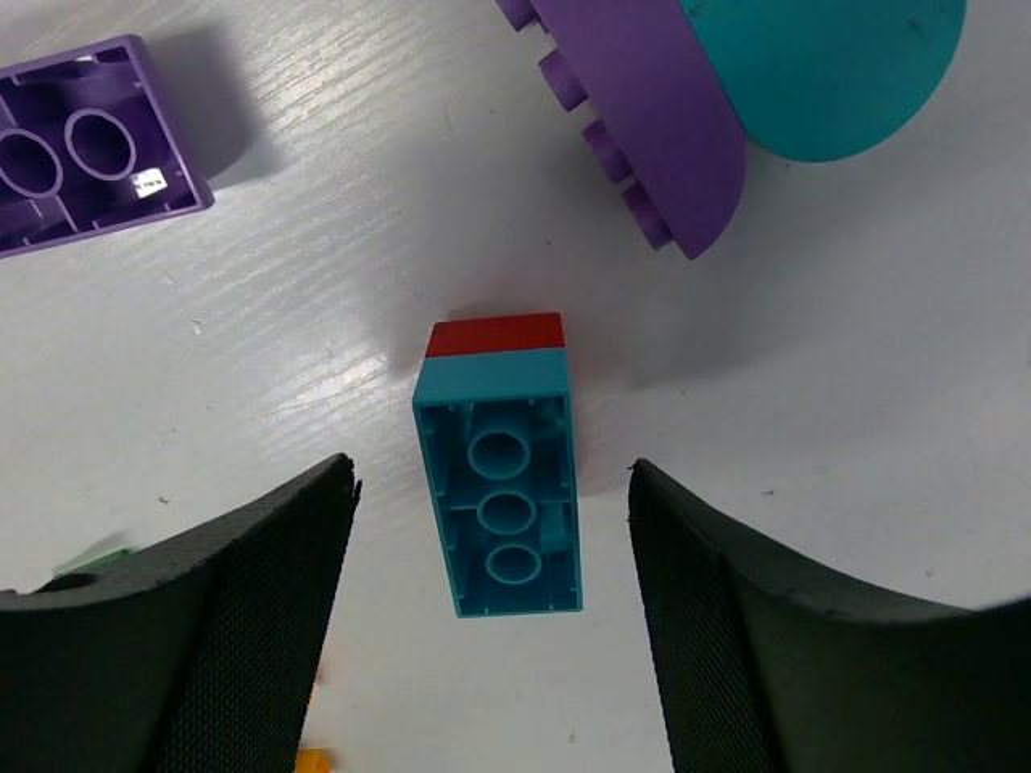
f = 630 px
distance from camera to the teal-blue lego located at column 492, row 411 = 13.0cm
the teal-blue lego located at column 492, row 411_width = 3.0cm
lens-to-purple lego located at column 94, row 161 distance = 12.3cm
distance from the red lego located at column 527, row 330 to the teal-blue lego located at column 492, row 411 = 2.8cm
